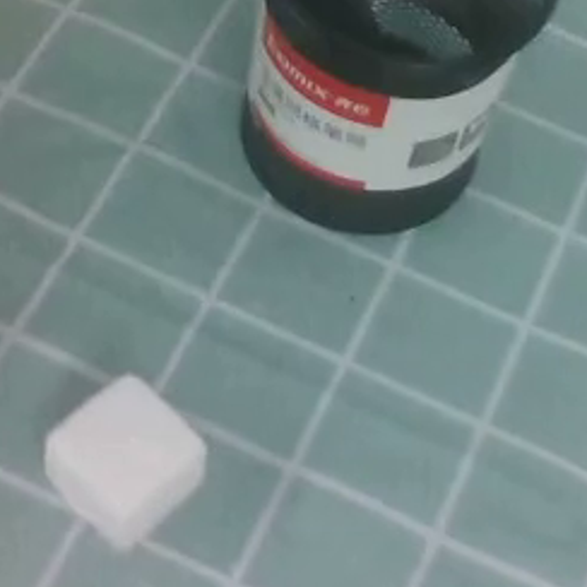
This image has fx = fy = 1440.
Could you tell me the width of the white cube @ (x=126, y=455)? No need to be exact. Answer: 44 mm
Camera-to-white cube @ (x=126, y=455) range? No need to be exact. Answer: 446 mm
